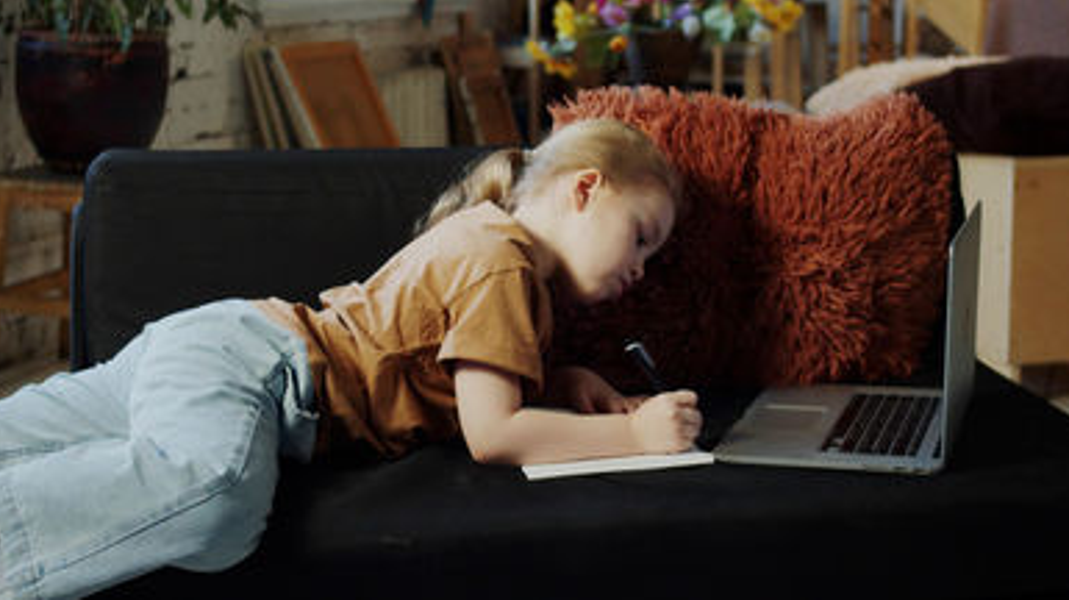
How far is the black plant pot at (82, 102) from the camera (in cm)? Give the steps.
Edges: (14, 92), (168, 92)
Real size ~ 31.5 cm
Size in pixels = 168 - 14 = 154 px
Focal length ~ 1500 px
Depth = focal length * real size / size in pixels = 1500 * 31.5 / 154 = 306.8 cm
